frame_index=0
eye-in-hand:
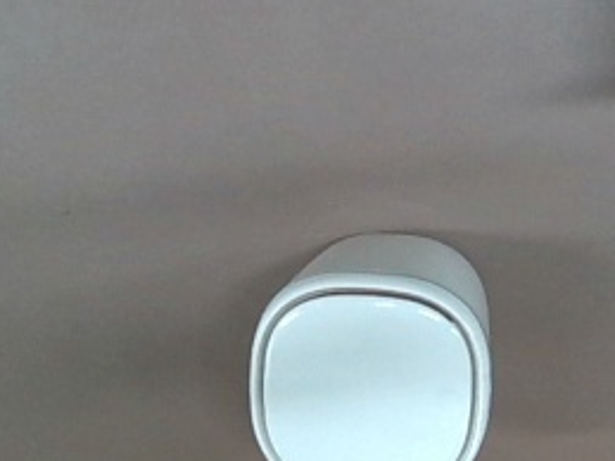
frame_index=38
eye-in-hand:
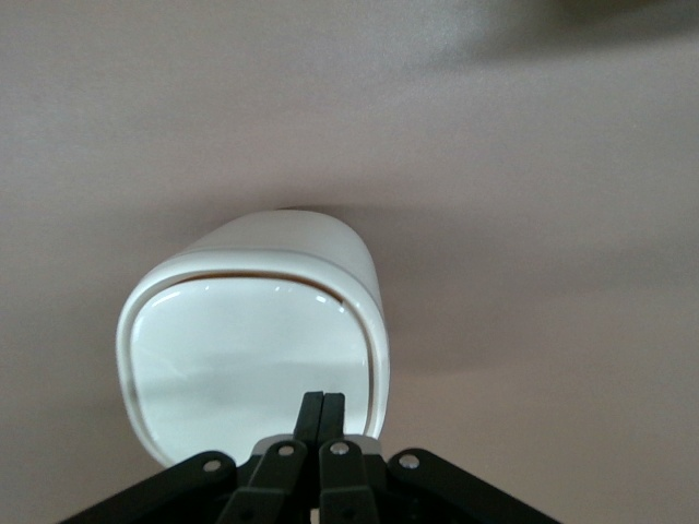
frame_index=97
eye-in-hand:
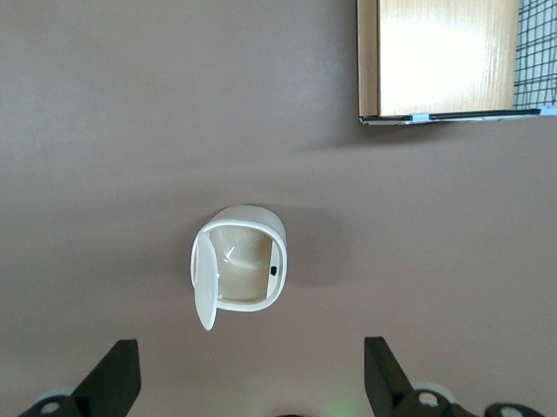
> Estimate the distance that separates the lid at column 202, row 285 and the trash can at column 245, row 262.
My estimate is 12.5 cm.
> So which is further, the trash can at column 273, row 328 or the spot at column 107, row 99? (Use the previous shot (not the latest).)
That would be the spot at column 107, row 99.
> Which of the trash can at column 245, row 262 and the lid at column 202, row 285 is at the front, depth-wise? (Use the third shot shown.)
The lid sits closer.
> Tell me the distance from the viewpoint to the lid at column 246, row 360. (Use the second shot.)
I'd say 18.9 cm.
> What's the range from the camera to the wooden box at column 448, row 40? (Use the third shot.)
Looks like 44.3 cm.
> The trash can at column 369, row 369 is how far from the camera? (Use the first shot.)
It's roughly 50.6 cm from the lens.
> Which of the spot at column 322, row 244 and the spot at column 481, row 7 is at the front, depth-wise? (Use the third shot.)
The spot at column 481, row 7.
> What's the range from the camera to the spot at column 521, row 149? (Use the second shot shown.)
Estimated at 28.4 cm.
